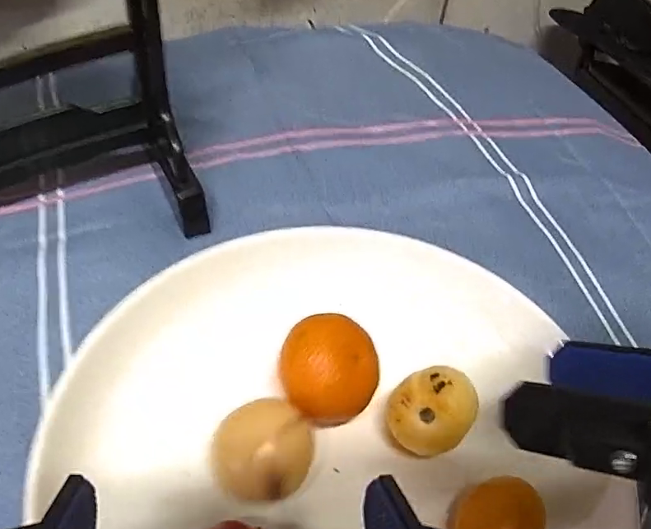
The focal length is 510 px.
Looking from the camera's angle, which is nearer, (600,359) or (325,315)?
(600,359)

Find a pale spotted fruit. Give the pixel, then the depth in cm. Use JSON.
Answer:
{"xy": [432, 410], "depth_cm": 19.0}

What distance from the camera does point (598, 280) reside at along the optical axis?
0.953ft

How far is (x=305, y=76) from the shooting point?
40.6 centimetres

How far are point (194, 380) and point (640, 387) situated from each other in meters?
0.175

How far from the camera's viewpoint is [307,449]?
18.0 cm

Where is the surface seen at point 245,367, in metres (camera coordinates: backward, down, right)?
(-0.221, 0.046, -0.036)

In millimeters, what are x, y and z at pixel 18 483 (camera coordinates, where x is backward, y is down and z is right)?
(-171, 91, -129)

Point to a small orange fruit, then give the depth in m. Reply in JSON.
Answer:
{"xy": [498, 522], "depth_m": 0.158}

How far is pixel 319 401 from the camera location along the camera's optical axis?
18.7 centimetres

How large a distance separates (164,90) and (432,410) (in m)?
0.234

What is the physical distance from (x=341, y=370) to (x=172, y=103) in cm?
28.4

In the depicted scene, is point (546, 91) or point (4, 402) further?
point (546, 91)

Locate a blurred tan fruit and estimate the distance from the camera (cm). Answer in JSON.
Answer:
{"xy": [263, 451], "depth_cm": 17.3}

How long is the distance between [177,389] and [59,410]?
0.174 feet

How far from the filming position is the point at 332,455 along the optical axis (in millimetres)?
202

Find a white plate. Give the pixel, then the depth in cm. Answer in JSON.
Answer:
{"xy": [196, 331], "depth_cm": 22.1}

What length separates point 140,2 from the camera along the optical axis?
241mm

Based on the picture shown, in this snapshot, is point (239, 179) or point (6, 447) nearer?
point (6, 447)

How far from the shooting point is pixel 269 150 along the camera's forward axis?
1.113 ft

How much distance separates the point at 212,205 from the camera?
0.307 meters
